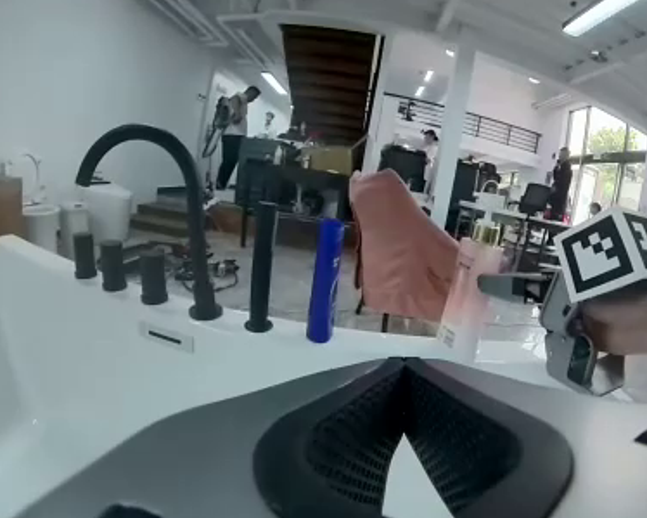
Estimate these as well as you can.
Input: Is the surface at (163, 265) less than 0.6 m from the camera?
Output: Yes
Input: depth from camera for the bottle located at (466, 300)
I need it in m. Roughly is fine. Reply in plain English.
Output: Measured from the camera, the bottle located at (466, 300) is 0.35 m away.
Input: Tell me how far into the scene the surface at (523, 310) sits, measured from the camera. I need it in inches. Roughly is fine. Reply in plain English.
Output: From where the picture was taken, the surface at (523, 310) is about 69 in away.
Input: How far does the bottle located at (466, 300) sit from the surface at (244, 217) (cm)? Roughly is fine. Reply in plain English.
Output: The straight-line distance between the surface at (244, 217) and the bottle located at (466, 300) is 258 cm.
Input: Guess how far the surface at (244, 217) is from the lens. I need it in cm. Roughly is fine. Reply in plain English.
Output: The camera is separated from the surface at (244, 217) by 268 cm.
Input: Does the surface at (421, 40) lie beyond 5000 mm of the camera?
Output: No
